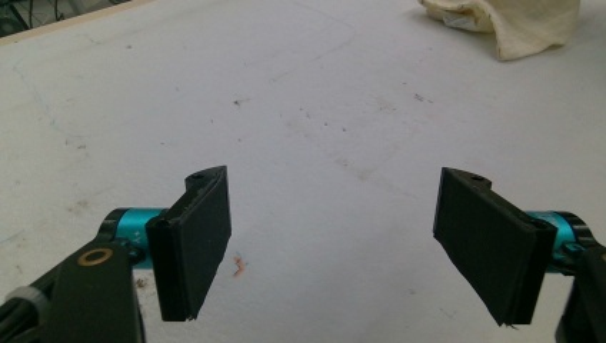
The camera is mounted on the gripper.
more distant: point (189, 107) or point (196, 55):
point (196, 55)
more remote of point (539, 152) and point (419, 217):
point (539, 152)
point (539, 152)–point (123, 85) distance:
330 mm
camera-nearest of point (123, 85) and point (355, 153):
point (355, 153)
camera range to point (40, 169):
206 mm
